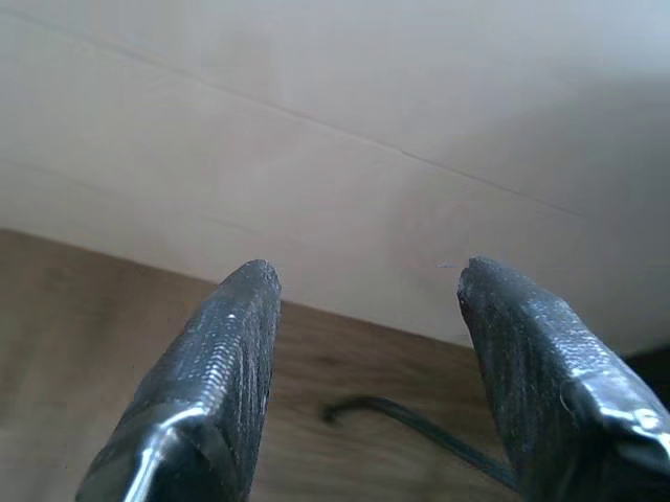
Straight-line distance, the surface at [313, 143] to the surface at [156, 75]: 17.2 centimeters.
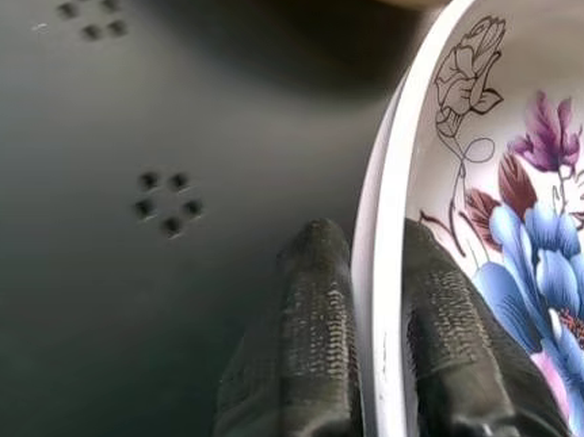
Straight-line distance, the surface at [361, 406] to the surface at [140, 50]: 11.3 centimeters.
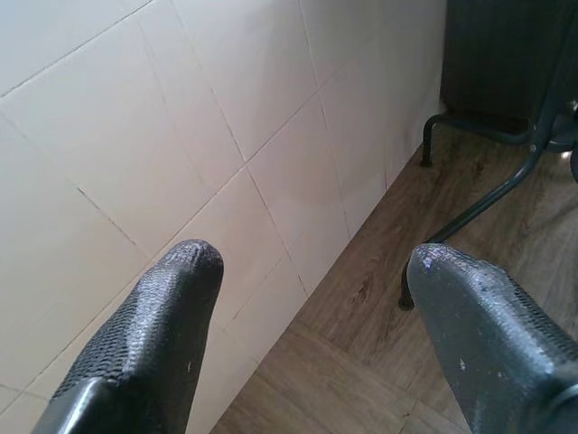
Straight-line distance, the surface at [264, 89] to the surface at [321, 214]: 33.1 centimeters.
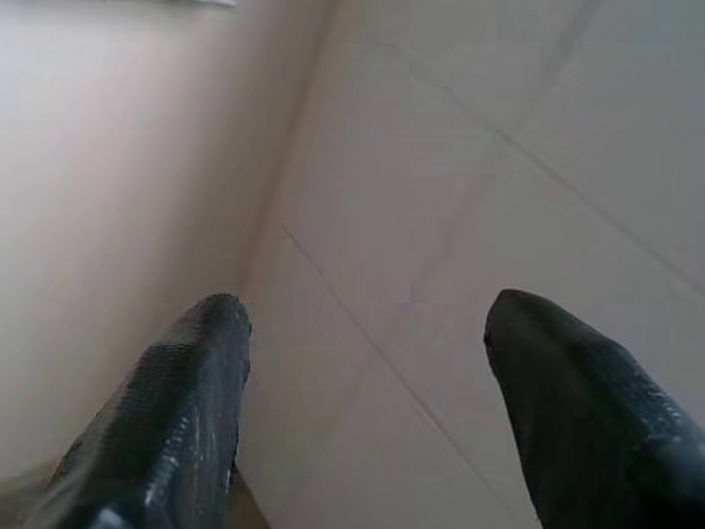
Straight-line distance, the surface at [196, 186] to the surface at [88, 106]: 13.7 centimeters.
